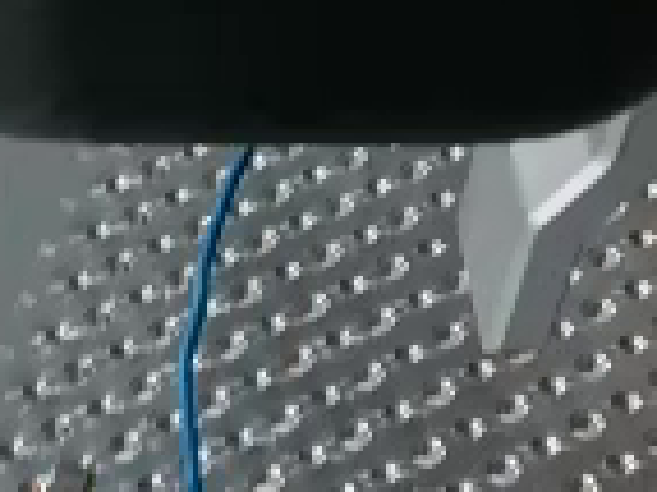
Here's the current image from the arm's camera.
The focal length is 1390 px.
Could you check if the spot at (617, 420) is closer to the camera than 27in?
yes
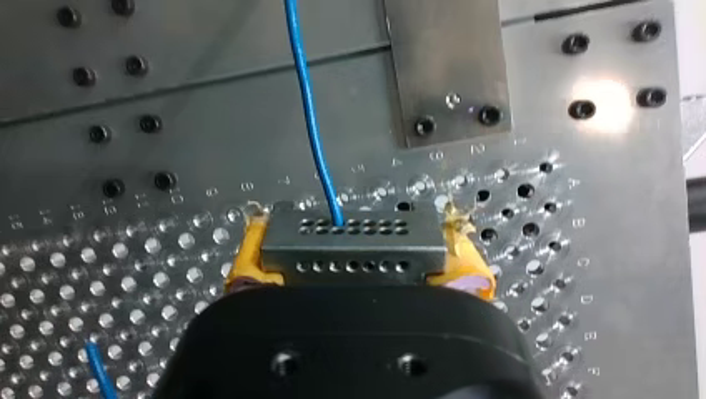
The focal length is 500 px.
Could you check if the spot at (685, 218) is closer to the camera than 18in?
yes
